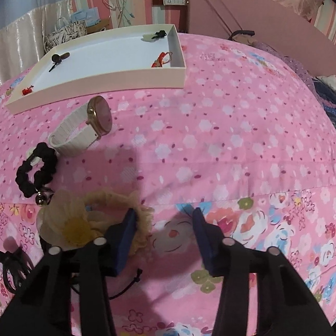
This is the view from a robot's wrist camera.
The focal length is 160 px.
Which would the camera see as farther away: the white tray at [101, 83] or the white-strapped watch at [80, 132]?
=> The white tray
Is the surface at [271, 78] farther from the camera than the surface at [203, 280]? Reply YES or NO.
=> YES
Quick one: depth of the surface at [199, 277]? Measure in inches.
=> About 4.2 inches
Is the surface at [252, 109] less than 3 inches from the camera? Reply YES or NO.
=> NO
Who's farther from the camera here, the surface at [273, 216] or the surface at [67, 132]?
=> The surface at [67, 132]
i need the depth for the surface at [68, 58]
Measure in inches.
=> About 10.4 inches
